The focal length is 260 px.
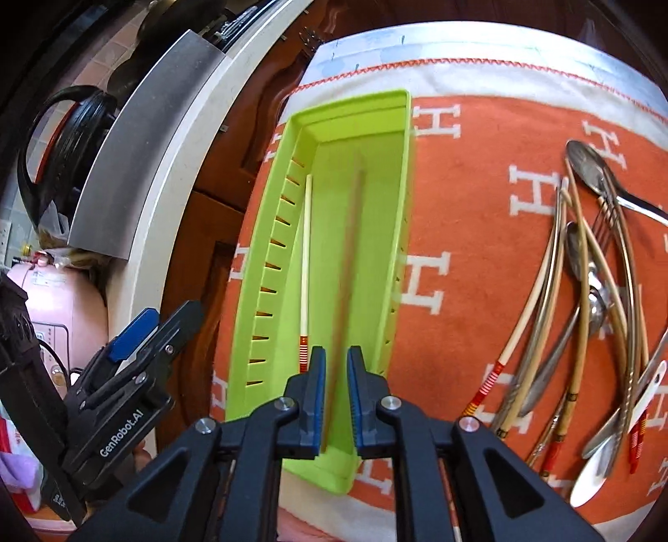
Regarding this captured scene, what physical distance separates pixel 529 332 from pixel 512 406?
0.050 m

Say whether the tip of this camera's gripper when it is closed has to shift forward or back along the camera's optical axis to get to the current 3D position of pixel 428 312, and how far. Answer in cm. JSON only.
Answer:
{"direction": "forward", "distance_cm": 3.9}

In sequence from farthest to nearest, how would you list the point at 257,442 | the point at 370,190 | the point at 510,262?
1. the point at 370,190
2. the point at 510,262
3. the point at 257,442

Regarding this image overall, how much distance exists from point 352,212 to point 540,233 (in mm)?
151

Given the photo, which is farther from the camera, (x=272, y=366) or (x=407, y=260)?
(x=272, y=366)

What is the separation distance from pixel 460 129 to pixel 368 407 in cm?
22.2

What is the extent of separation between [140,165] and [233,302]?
214 mm

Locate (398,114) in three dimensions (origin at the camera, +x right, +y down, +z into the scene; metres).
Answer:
(0.053, -0.146, 0.174)

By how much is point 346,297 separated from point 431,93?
0.220 metres

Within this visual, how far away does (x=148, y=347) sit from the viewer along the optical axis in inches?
4.15

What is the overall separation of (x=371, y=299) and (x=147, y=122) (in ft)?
1.119

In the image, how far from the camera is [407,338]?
0.173 meters

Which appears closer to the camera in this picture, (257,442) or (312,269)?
(257,442)

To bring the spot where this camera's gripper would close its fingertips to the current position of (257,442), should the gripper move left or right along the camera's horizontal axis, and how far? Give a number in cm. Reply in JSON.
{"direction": "left", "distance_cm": 2.3}

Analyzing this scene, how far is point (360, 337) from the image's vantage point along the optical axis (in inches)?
7.40

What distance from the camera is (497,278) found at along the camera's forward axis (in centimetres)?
14.8

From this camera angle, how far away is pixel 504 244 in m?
0.148

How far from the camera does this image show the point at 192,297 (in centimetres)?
29.8

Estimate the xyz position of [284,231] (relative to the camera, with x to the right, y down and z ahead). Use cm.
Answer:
(-4.4, -4.9, 21.6)

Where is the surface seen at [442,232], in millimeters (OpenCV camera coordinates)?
(78, -40, 171)

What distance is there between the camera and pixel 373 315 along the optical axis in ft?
0.609

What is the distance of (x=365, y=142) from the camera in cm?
21.1

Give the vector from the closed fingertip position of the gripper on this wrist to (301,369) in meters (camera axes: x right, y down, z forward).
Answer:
(-0.029, 0.032, 0.076)

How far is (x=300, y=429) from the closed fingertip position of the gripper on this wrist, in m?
0.059

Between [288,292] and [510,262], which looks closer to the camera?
[510,262]

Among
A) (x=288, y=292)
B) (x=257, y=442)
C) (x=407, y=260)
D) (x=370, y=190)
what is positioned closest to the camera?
(x=257, y=442)

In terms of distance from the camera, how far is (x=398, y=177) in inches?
7.53
